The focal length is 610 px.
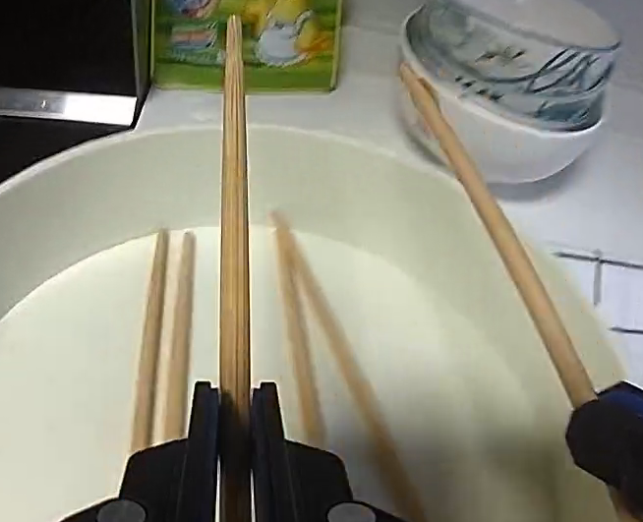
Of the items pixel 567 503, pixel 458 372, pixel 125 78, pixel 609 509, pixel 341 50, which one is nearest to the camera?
pixel 609 509

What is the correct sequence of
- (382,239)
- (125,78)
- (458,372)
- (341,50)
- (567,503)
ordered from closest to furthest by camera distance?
(567,503), (458,372), (382,239), (125,78), (341,50)

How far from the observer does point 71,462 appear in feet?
0.682

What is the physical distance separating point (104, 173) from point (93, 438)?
11.0cm

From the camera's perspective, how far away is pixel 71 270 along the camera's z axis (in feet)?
0.844

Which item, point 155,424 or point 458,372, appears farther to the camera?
point 458,372

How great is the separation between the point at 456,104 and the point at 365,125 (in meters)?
0.100

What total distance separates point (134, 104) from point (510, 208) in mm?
250

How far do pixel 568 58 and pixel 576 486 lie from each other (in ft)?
0.644

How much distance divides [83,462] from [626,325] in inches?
11.69

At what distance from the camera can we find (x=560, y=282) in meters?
0.236

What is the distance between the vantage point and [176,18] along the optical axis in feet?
1.181

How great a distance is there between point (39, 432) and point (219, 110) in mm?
243

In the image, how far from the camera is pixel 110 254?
0.874 feet

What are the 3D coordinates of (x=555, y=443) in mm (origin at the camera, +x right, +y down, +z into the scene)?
(105, 79, 243)

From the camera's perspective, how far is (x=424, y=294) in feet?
0.937

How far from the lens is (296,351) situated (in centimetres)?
25.6

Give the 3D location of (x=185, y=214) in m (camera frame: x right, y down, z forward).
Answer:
(-0.063, -0.022, 0.276)

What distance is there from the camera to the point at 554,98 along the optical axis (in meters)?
0.291

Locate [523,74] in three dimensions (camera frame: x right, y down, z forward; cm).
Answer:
(10.3, -9.2, 28.1)

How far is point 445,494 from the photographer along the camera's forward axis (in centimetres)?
23.0

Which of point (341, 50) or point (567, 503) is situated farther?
point (341, 50)

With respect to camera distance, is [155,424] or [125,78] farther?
[125,78]
